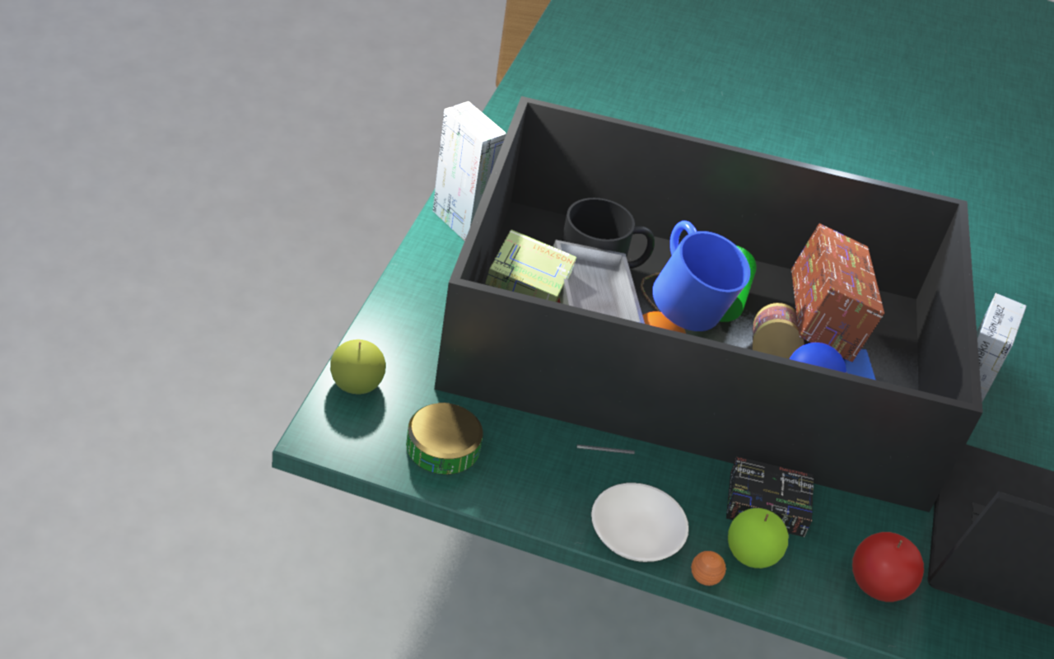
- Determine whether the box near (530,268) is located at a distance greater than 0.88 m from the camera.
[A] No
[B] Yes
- B
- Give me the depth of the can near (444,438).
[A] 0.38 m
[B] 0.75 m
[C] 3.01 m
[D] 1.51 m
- D
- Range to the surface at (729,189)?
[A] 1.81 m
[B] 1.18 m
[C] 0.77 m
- A
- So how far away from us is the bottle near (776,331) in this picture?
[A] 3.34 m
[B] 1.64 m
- B
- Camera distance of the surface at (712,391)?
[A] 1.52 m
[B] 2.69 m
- A
